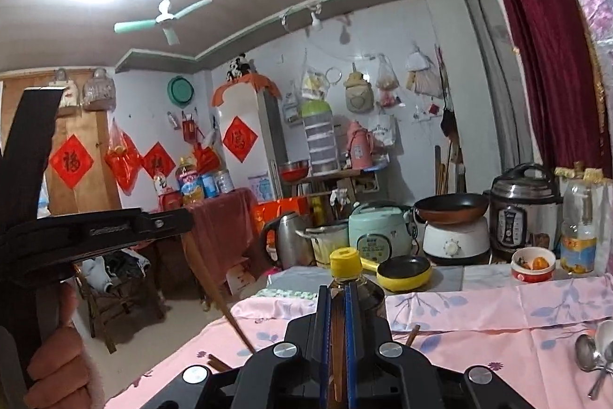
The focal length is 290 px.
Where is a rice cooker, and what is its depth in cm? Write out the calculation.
Position in the image: (381, 232)
Opposite edges: (348, 232), (415, 232)
Apparent size = 415 - 348 = 67 px
Real size ≈ 23.0 cm
Distance = focal length * real size / apparent size = 290 * 23.0 / 67 = 99.6 cm
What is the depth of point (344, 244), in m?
1.024
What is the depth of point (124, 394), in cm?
39.9
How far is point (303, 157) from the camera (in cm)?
271.7
